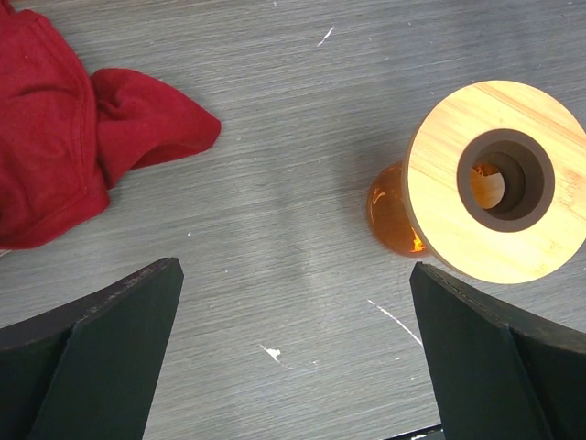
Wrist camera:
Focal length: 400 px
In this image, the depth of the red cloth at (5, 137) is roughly 29.0 centimetres.
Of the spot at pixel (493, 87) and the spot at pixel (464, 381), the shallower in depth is the spot at pixel (464, 381).
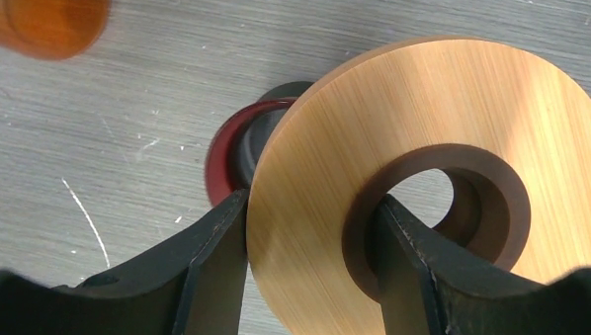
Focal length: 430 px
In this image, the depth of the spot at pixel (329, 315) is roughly 14.4 centimetres.
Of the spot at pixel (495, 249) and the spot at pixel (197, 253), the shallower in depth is the spot at pixel (197, 253).
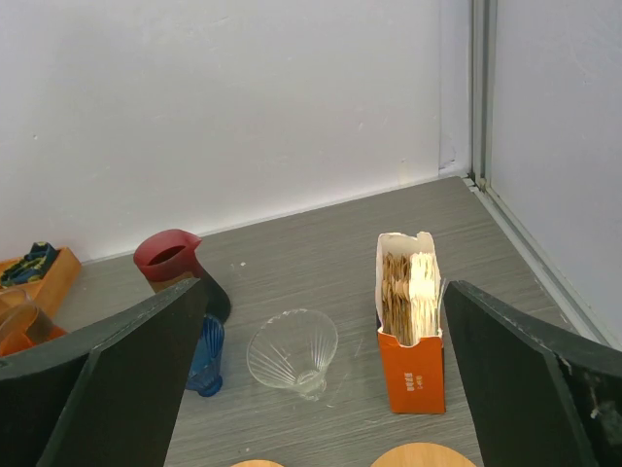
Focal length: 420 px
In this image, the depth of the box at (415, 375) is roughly 36.9 centimetres.
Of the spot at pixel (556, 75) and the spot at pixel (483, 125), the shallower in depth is the spot at pixel (556, 75).
